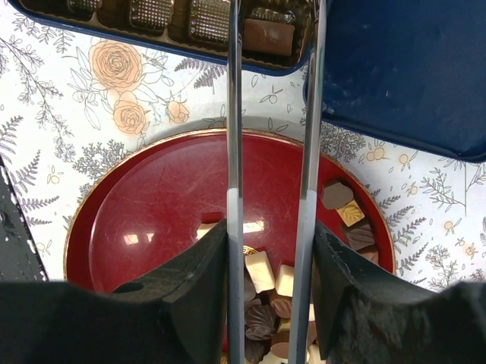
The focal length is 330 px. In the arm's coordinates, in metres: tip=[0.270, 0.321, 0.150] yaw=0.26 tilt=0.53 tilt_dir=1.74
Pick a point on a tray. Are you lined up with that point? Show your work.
Tray: pixel (438, 64)
Where the gripper would land: (263, 151)
Gap right in the picture ~ 0.142 m
Gap up in the picture ~ 0.070 m
Picture right, in the arm's axes = (cos(yaw), sin(yaw)) = (cos(0.26), sin(0.26)) = (0.966, 0.257)
Picture up, in the arm's axes = (-sin(yaw), cos(yaw)) = (-0.257, 0.966)
Move = gap right * picture right + gap up * picture up = 0.142 * (0.966, 0.257) + 0.070 * (-0.257, 0.966) = (0.119, 0.104) m
Goal = tip + move = (0.270, 0.321) + (0.119, 0.104) = (0.389, 0.425) m
Length of the move = sqrt(0.119**2 + 0.104**2) = 0.158 m
Lined up (within 0.02 m)? 0.158 >= 0.02, so no
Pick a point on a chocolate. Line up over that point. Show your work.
Chocolate: pixel (268, 37)
Where the gripper would land: (263, 151)
Gap right in the picture ~ 0.004 m
Gap up in the picture ~ 0.088 m
Picture right, in the arm's axes = (cos(yaw), sin(yaw)) = (cos(0.26), sin(0.26)) = (0.966, 0.257)
Picture up, in the arm's axes = (-sin(yaw), cos(yaw)) = (-0.257, 0.966)
Move = gap right * picture right + gap up * picture up = 0.004 * (0.966, 0.257) + 0.088 * (-0.257, 0.966) = (-0.019, 0.086) m
Goal = tip + move = (0.270, 0.321) + (-0.019, 0.086) = (0.251, 0.407) m
Length of the move = sqrt((-0.019)**2 + 0.086**2) = 0.088 m
Lined up before moving (within 0.02 m)? 0.088 >= 0.02, so no
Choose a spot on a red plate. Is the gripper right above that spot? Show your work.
Red plate: pixel (145, 208)
Where the gripper would land: (263, 151)
Gap right in the picture ~ -0.108 m
Gap up in the picture ~ -0.052 m
Picture right, in the arm's axes = (cos(yaw), sin(yaw)) = (cos(0.26), sin(0.26)) = (0.966, 0.257)
Picture up, in the arm's axes = (-sin(yaw), cos(yaw)) = (-0.257, 0.966)
Move = gap right * picture right + gap up * picture up = -0.108 * (0.966, 0.257) + (-0.052) * (-0.257, 0.966) = (-0.091, -0.078) m
Goal = tip + move = (0.270, 0.321) + (-0.091, -0.078) = (0.179, 0.243) m
Length of the move = sqrt((-0.091)**2 + (-0.078)**2) = 0.120 m
Lined up (within 0.02 m)? 0.120 >= 0.02, so no
